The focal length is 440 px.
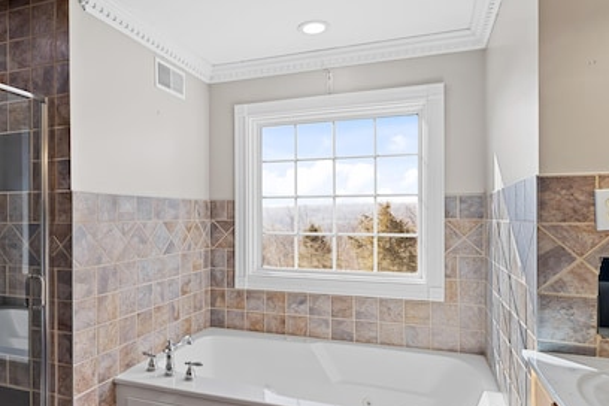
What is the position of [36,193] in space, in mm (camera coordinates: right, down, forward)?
(-1277, -47, 1983)

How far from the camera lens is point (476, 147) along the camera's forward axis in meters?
2.80

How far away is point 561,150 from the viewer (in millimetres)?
1467

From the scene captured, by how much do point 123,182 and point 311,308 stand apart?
1.47 meters

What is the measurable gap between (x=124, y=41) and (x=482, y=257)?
237 centimetres

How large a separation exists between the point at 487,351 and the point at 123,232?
7.05 feet

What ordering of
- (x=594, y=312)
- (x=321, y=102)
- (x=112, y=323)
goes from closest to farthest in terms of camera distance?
(x=594, y=312) < (x=112, y=323) < (x=321, y=102)

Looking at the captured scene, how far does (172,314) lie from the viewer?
2697 mm

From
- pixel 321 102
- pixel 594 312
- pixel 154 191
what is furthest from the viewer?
pixel 321 102

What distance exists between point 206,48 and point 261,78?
0.47 metres

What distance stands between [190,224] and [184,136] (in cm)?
59

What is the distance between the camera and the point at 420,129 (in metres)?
2.98

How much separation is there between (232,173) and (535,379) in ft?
7.42

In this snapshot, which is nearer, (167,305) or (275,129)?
(167,305)

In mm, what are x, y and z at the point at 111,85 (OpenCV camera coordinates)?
(-1008, -605, 2242)

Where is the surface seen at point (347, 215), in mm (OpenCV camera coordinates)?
(275, 95, 3120)

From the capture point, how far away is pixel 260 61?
3.08m

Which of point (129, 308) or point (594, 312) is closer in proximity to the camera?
point (594, 312)

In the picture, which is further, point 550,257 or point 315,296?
point 315,296

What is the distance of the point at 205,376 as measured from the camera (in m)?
2.47

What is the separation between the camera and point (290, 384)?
9.21 ft

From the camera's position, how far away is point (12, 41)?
2.07 meters

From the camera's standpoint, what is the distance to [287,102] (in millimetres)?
3105
